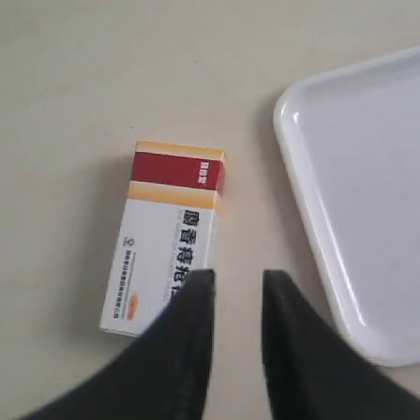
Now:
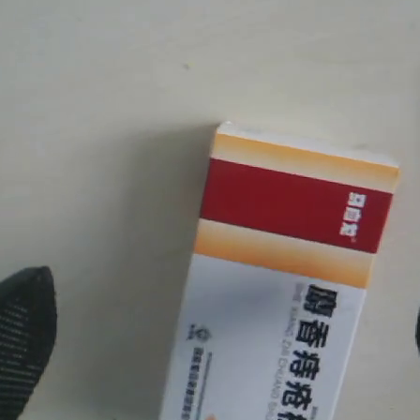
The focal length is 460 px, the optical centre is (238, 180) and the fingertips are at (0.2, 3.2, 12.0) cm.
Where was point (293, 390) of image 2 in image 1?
[180, 271]
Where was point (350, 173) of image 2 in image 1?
[200, 153]
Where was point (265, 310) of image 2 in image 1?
[163, 225]
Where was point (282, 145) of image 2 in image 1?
[169, 143]
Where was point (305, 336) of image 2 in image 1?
[184, 238]
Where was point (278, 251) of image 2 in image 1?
[168, 193]
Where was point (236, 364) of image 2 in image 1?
[148, 258]
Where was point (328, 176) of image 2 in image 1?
[190, 155]
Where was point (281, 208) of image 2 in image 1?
[169, 172]
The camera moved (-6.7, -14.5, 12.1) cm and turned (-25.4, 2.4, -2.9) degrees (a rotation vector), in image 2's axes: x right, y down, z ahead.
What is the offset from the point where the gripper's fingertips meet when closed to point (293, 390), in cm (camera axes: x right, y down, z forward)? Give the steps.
Same point in image 1: (180, 271)
Lens distortion: small
Without the rotation = (180, 271) rotated by (25.4, -2.4, 2.9) degrees = (160, 60)
Disparity in y = 60 - 390 = -330 px
Pixels from centre = 60 - 180 = -120 px
Depth = (focal length * move down - pixels from centre * move ahead) / disparity = (460 * (-14.5) - (-120) * 12.1) / (-330) = (-6670 - (-1452)) / (-330) = -5218 / (-330) = 15.8 cm
Right of the camera = (x - centre x) * depth / focal length = (293 - 238) * 15.8 / 460 = 1.9 cm
Down from the camera = (y - centre y) * depth / focal length = (390 - 180) * 15.8 / 460 = 7.2 cm
From the fingertips = (right, down, depth) - fingertips = (1.9, 7.2, 15.8) - (0.2, 3.2, 12.0) = (1.7, 4.0, 3.8) cm
If I closed now, would that point be between the fingertips? no
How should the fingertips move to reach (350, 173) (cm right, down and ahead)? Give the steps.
Same point in image 1: (200, 153)
Lens distortion: small
Without the rotation = (200, 153) rotated by (25.4, -2.4, 2.9) degrees = (181, -76)
Disparity in y = -76 - 173 = -249 px
Pixels from centre = -76 - 180 = -256 px
Depth = (focal length * move down - pixels from centre * move ahead) / disparity = (460 * (-14.5) - (-256) * 12.1) / (-249) = (-6670 - (-3097.6)) / (-249) = -3572.4 / (-249) = 14.3 cm
Right of the camera = (x - centre x) * depth / focal length = (350 - 238) * 14.3 / 460 = 3.5 cm
Down from the camera = (y - centre y) * depth / focal length = (173 - 180) * 14.3 / 460 = -0.2 cm
From the fingertips = (right, down, depth) - fingertips = (3.5, -0.2, 14.3) - (0.2, 3.2, 12.0) = (3.3, -3.4, 2.3) cm
If I closed now, would that point be between the fingertips? no
